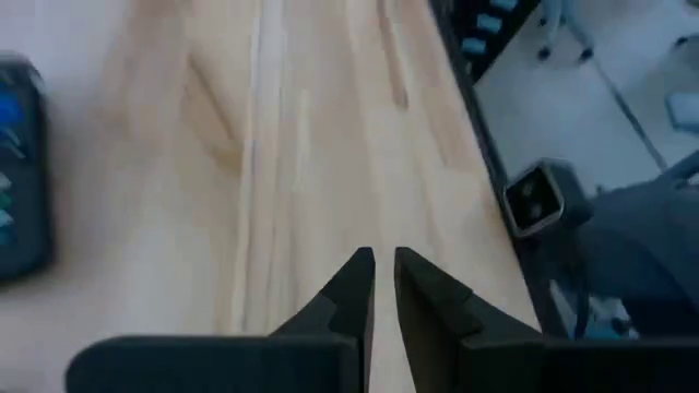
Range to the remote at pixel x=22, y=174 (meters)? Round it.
0.18
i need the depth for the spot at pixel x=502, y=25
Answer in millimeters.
625
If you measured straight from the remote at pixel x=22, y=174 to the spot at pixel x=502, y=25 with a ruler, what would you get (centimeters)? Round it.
69
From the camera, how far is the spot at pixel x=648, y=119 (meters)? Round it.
2.18
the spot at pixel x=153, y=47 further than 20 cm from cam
yes
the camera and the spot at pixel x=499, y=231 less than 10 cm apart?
no
